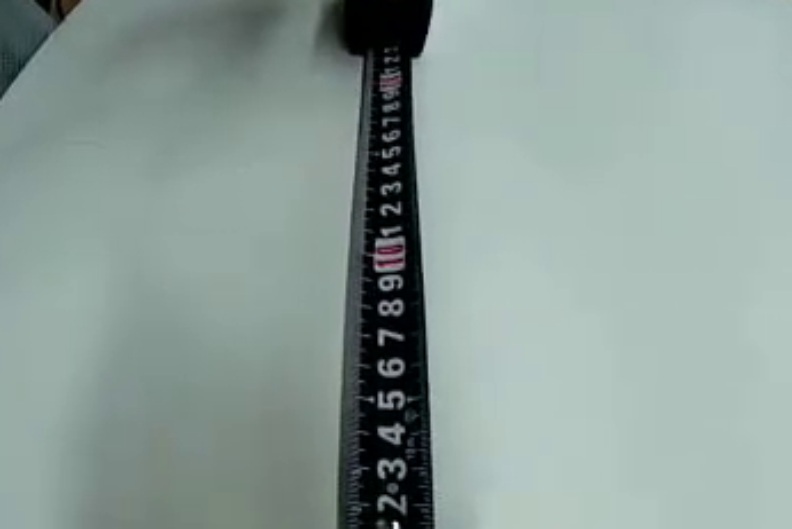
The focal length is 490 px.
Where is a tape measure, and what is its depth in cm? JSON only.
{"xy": [387, 527], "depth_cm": 11.9}
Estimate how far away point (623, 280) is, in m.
0.17
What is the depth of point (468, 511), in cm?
13.7
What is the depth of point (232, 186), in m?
0.19
